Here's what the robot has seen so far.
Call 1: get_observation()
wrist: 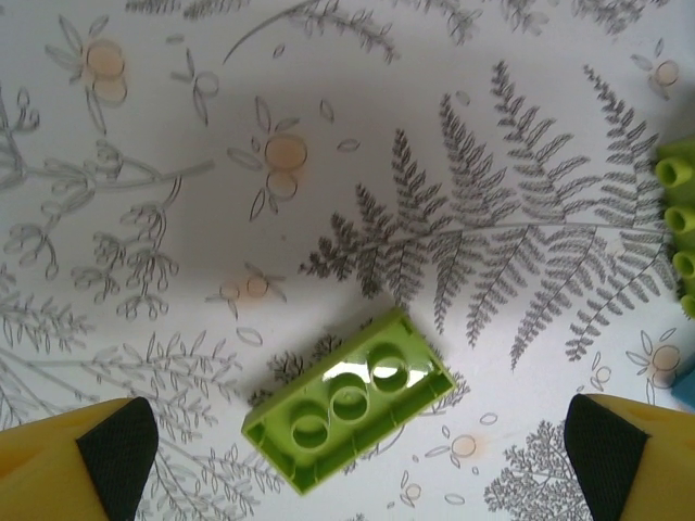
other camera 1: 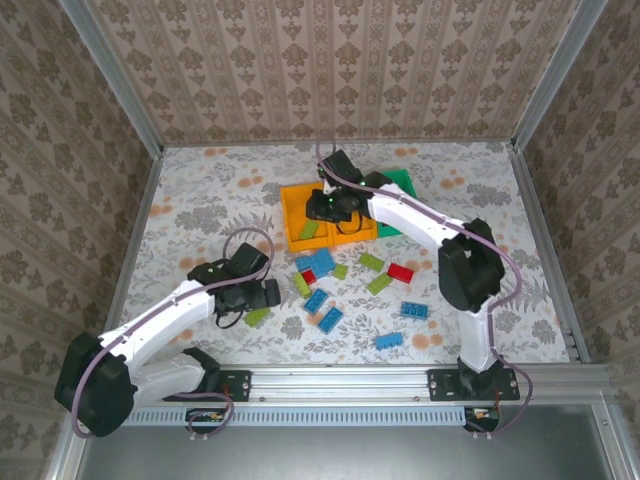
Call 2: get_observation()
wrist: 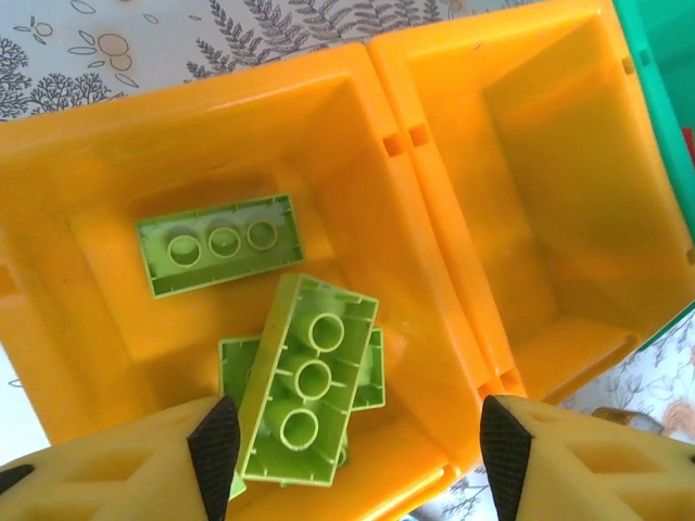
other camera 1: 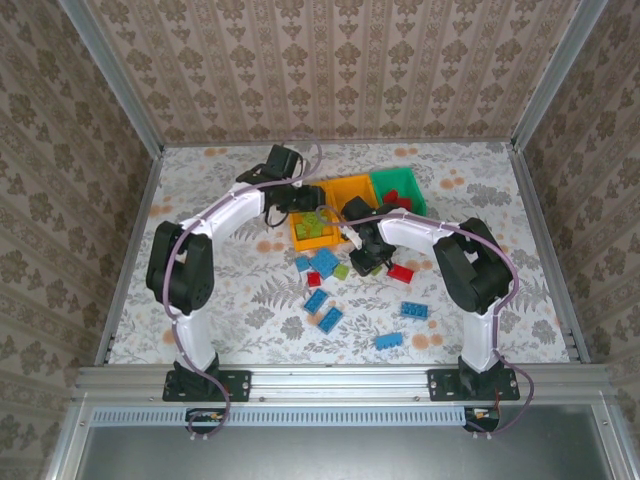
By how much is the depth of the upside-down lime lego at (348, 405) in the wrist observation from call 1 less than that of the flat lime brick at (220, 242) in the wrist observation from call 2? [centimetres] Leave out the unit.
3.7

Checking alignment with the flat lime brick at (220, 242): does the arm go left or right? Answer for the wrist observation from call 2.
left

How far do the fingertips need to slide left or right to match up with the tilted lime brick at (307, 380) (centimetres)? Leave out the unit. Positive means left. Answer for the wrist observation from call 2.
1.7

